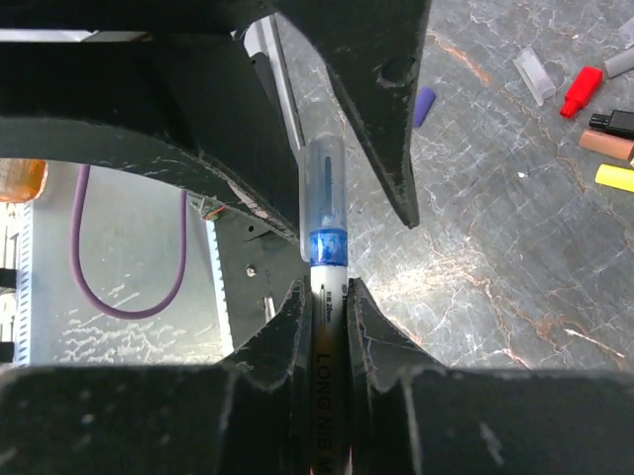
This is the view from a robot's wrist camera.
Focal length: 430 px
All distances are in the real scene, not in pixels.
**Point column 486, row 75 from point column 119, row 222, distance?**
Approximately 44.4 cm

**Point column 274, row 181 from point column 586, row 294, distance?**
Approximately 22.7 cm

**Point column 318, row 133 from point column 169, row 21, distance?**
Approximately 31.8 cm

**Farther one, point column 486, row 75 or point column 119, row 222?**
Point column 119, row 222

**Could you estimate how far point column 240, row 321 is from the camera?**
Approximately 40.0 cm

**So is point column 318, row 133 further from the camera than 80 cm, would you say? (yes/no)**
No

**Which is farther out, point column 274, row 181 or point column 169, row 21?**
Point column 274, row 181

